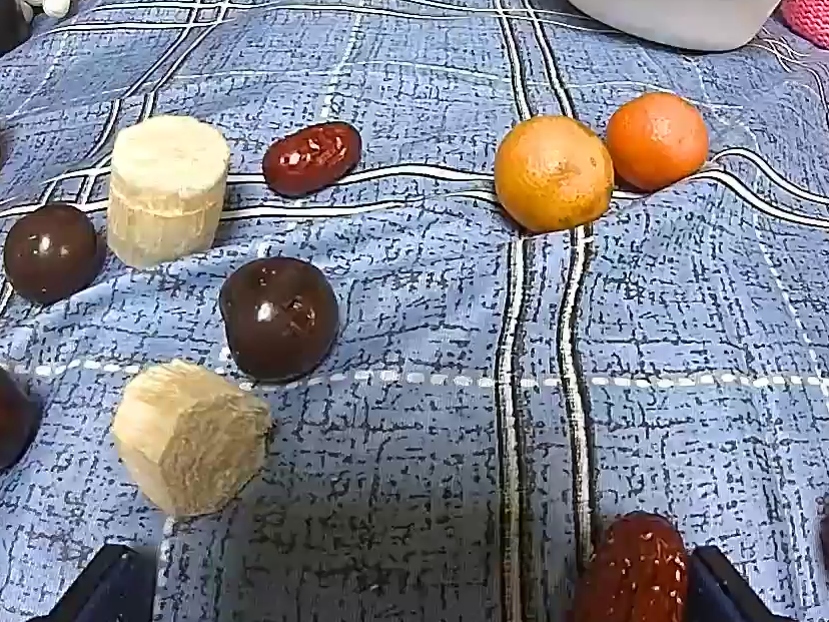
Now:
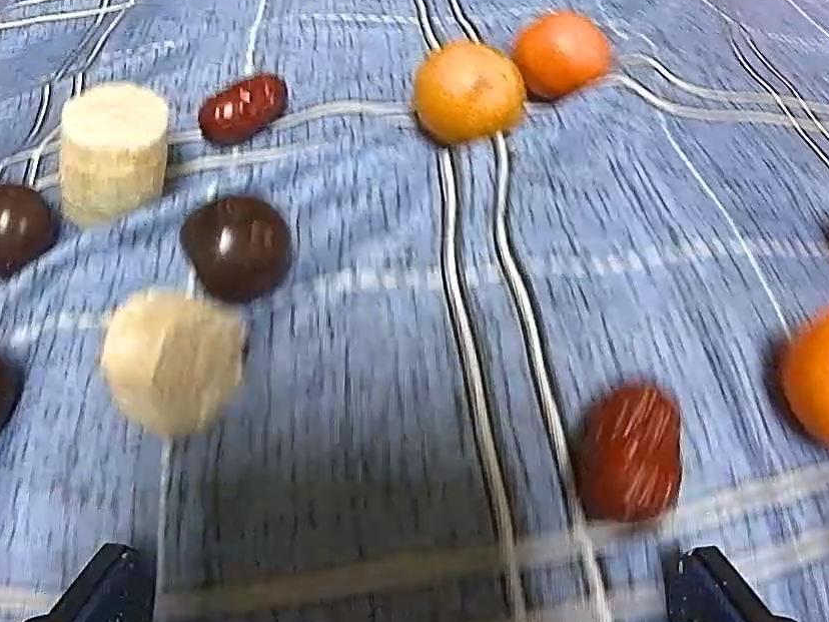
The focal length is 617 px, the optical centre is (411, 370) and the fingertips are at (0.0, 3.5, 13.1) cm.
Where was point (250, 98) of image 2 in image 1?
[320, 148]
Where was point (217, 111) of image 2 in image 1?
[283, 158]
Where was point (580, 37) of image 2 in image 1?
[678, 122]
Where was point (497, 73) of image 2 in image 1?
[585, 156]
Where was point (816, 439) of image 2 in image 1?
out of view
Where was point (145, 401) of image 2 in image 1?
[155, 474]
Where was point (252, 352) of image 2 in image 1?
[278, 438]
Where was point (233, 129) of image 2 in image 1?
[298, 179]
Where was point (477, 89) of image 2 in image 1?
[562, 172]
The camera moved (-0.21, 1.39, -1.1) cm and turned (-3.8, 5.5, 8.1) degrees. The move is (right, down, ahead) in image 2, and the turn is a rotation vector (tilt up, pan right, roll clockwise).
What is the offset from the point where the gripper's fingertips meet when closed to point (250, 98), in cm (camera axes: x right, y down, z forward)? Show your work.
In image 1: (320, 148)
Lens distortion: too large to triangulate
Depth ≈ 17.2 cm
Right of the camera ≈ -4.9 cm
Down from the camera ≈ -8.4 cm
From the fingertips = (right, down, depth) - fingertips = (-4.9, -8.4, 17.2) - (0.0, 3.5, 13.1) = (-4.9, -11.9, 4.1) cm
Between the fingers? no
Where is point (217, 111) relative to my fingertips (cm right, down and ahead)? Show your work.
In image 1: (283, 158)
Lens distortion: too large to triangulate
Depth ≈ 16.9 cm
Right of the camera ≈ -5.9 cm
Down from the camera ≈ -7.9 cm
From the fingertips = (right, down, depth) - fingertips = (-5.9, -7.9, 16.9) - (0.0, 3.5, 13.1) = (-5.9, -11.4, 3.8) cm
Between the fingers? no
